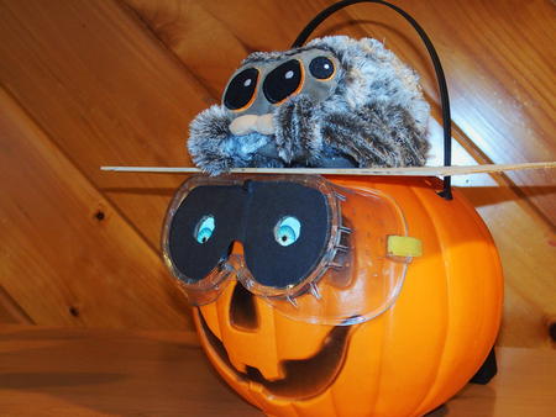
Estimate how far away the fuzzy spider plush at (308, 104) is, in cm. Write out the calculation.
Edges: (190, 123), (430, 114)
True span ≈ 15.9 cm
Span in pixels = √((430 - 190)² + (123 - 114)²) = 240 px
Focal length ≈ 920 px
Depth = focal length · true span / span in pixels = 920 · 15.9 / 240 = 61.0 cm
